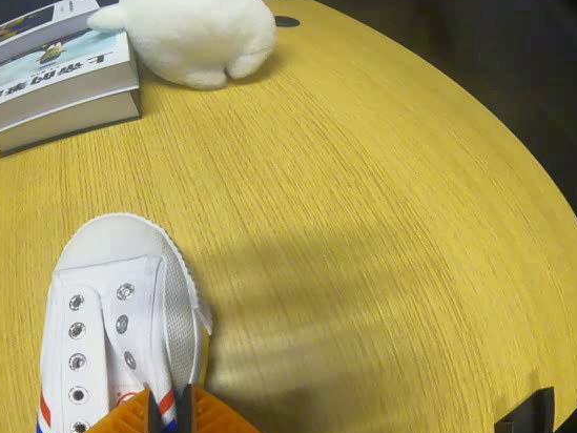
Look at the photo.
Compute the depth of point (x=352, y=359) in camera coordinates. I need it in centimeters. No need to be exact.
19 cm.
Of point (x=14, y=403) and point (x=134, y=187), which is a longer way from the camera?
Point (x=134, y=187).
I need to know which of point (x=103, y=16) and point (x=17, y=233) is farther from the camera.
Point (x=103, y=16).
